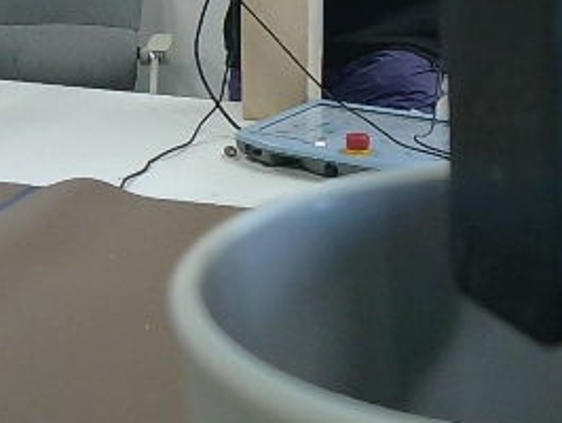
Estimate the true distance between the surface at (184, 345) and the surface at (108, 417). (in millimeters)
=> 410 millimeters
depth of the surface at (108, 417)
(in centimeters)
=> 49.9 centimeters
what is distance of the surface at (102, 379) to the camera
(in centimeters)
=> 53.4 centimeters
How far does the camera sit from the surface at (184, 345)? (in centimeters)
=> 10.5 centimeters
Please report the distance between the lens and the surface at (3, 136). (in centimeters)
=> 130.6 centimeters
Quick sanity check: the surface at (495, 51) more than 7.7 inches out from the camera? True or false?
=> false
